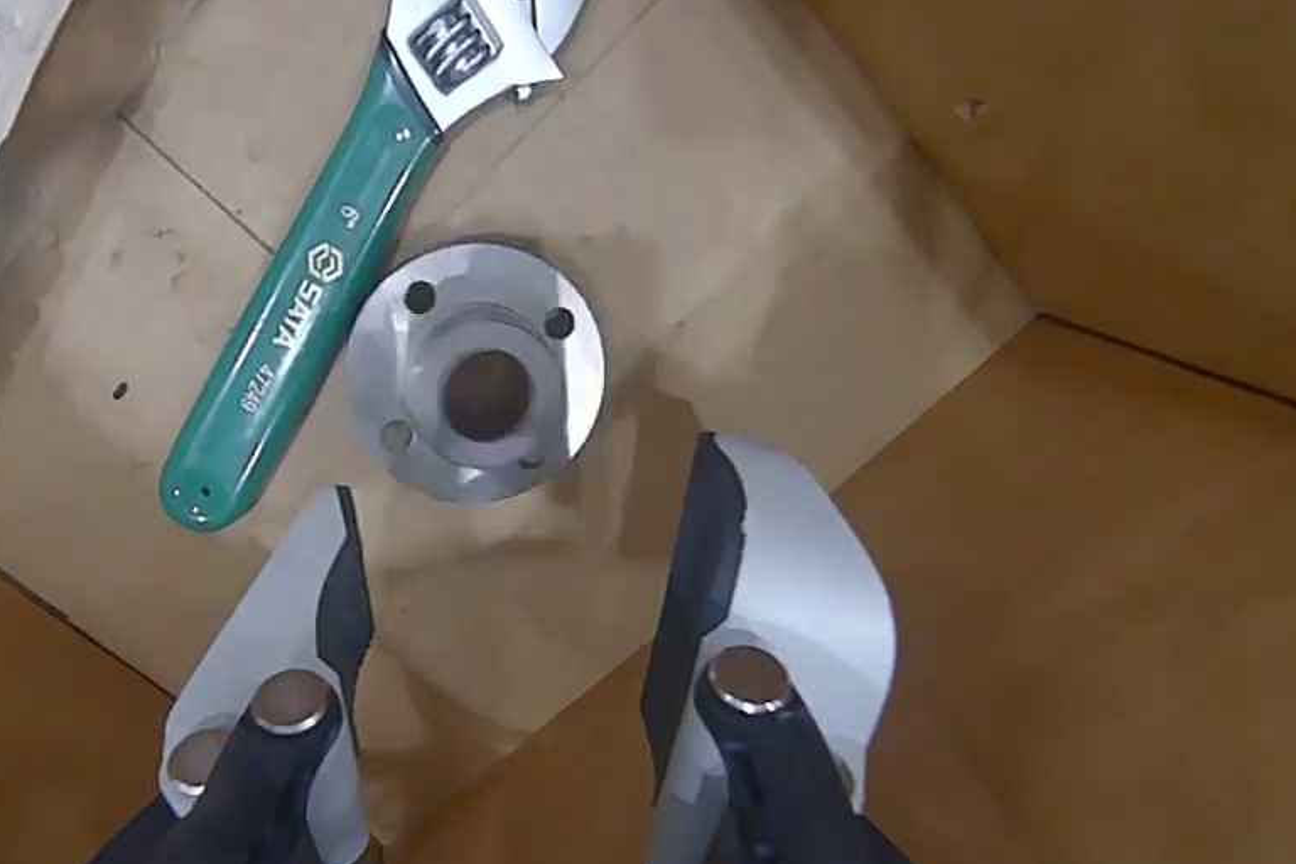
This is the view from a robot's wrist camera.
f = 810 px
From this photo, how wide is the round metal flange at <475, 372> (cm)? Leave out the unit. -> 5.6
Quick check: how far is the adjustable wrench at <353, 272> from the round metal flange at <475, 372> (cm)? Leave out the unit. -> 3.1
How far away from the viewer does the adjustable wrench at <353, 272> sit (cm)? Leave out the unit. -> 16.0
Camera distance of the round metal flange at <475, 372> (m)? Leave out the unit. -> 0.166
